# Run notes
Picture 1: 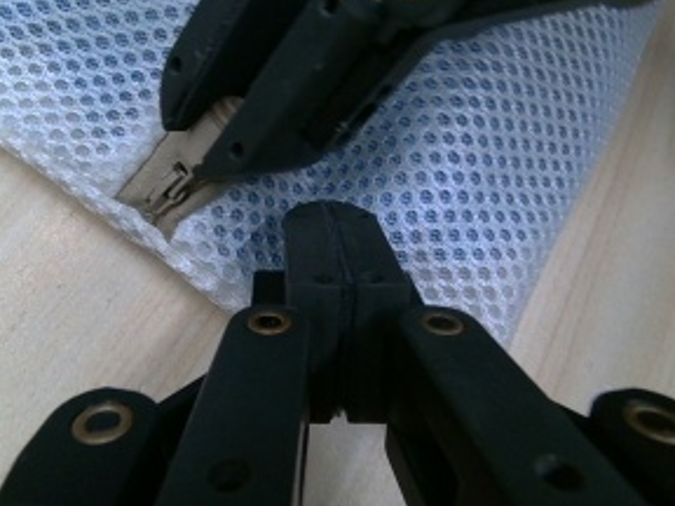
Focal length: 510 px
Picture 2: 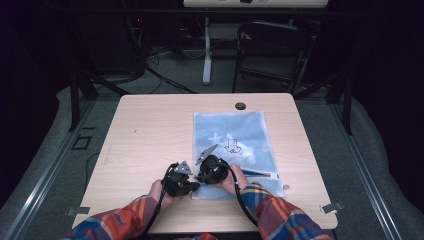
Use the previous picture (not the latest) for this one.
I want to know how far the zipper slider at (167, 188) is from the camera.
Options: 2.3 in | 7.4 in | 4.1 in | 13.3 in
4.1 in
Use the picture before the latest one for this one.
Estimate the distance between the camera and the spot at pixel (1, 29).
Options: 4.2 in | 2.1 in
4.2 in
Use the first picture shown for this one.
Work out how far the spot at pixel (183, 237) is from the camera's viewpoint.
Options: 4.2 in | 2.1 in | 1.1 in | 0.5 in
4.2 in
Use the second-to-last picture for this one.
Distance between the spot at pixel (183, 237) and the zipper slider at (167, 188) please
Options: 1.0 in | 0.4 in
0.4 in
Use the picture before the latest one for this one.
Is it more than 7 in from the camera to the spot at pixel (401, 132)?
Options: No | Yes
No
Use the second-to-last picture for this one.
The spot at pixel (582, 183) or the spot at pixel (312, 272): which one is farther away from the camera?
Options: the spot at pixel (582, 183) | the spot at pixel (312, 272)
the spot at pixel (582, 183)
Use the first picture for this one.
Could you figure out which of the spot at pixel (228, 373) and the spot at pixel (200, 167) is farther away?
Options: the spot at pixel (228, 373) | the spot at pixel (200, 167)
the spot at pixel (200, 167)
